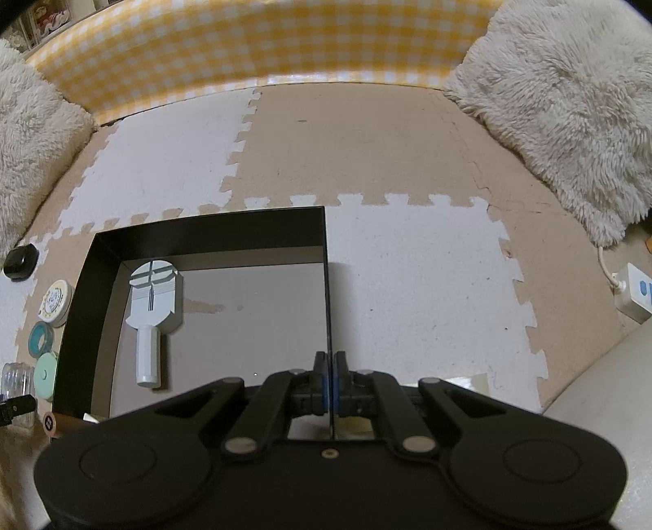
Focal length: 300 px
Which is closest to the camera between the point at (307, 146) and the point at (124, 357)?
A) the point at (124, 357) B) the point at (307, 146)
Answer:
A
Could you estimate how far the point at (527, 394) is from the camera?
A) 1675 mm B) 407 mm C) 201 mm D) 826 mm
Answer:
C
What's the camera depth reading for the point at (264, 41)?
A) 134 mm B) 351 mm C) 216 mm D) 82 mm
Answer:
B
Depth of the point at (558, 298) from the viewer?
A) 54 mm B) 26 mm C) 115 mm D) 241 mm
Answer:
D
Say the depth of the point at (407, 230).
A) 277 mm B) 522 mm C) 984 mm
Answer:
A
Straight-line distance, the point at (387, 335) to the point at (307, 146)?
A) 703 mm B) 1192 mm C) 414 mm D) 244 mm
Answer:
D
